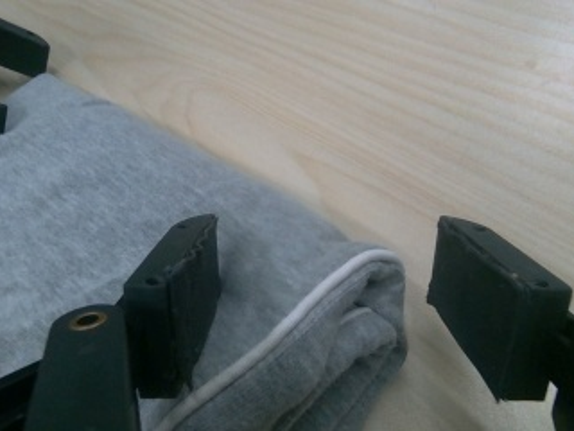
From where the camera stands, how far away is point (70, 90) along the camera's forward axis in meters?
0.197

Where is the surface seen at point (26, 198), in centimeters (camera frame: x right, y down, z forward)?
(-9.7, -0.6, 14.4)

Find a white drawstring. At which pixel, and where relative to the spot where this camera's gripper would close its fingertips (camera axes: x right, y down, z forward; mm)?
[318, 291], offset (-3, 9, -31)

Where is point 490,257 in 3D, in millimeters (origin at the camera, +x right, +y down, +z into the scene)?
(39, 8, 74)

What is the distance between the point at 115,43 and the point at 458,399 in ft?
0.814

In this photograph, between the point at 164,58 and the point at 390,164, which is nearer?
the point at 390,164

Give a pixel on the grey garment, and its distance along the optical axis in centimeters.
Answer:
(90, 223), 12.8 centimeters

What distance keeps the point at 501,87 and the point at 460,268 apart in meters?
0.114

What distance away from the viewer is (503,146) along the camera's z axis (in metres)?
0.147

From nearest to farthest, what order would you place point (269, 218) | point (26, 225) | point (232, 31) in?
point (269, 218)
point (26, 225)
point (232, 31)

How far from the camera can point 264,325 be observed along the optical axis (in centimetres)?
8.5

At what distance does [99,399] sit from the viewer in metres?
0.049

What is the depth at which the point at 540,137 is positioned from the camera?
5.75 inches

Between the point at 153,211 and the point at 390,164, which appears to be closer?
the point at 153,211

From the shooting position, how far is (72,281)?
0.110 metres

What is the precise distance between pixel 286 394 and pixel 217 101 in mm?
149

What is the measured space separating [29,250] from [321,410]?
0.114m

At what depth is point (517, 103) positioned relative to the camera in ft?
0.510

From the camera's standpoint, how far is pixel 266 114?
180 millimetres
